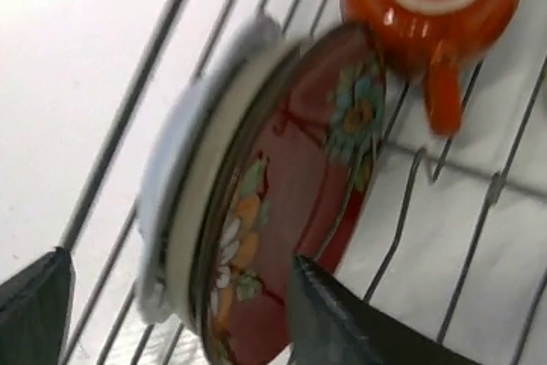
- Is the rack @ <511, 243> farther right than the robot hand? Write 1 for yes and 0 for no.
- 1
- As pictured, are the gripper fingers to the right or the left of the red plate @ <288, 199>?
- Left.
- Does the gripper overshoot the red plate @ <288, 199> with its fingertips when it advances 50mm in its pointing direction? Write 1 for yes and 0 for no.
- 0
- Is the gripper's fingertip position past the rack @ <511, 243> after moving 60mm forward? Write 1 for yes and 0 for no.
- 0
